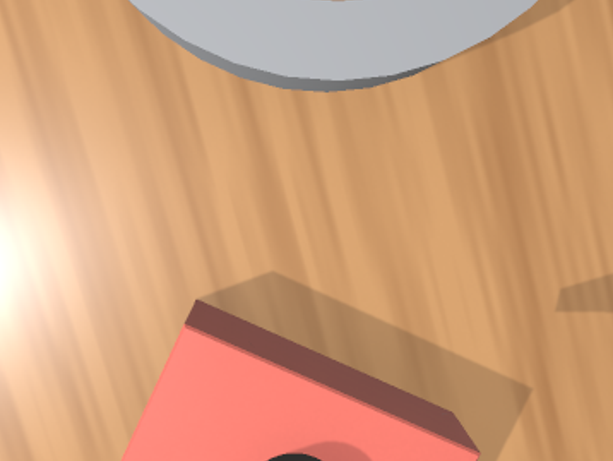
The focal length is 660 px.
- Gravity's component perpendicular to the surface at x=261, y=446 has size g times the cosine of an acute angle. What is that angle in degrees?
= 0
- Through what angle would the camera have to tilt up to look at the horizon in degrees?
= 82
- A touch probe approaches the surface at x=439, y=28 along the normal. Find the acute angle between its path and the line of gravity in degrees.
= 0
